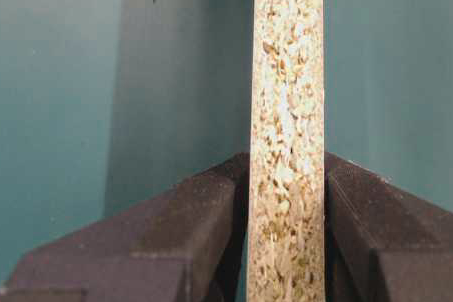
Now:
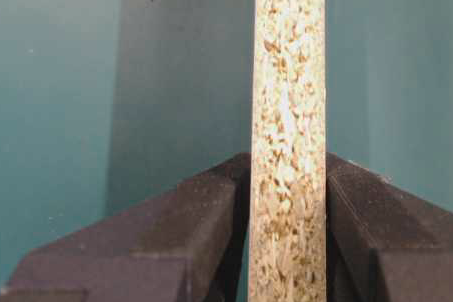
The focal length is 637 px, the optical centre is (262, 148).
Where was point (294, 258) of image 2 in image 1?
[292, 258]
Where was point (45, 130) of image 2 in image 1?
[45, 130]
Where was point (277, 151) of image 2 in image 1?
[276, 152]
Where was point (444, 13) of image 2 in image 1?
[445, 14]
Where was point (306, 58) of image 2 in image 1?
[305, 60]
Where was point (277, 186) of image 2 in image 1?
[276, 187]
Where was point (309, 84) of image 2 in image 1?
[308, 86]
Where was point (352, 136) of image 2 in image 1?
[352, 137]
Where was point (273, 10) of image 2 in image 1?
[272, 12]
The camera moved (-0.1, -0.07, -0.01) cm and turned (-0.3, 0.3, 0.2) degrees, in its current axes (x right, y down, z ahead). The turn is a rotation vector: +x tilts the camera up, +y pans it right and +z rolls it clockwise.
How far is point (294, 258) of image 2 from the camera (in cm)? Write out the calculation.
Same point in image 1: (292, 258)
Lens distortion: small
With the camera's turn undone = (292, 258) rotated by (0.3, -0.3, -0.2) degrees = (289, 254)
Shift in x = 289 - 294 = -5 px, too small to triangulate
Depth by eye ≈ 13.1 cm
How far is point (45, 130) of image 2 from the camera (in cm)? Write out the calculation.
Same point in image 1: (45, 130)
Lens distortion: small
With the camera's turn undone = (45, 130) rotated by (0.3, -0.3, -0.2) degrees = (41, 127)
Shift in x = 41 - 45 = -4 px, too small to triangulate
Depth by eye ≈ 18.0 cm
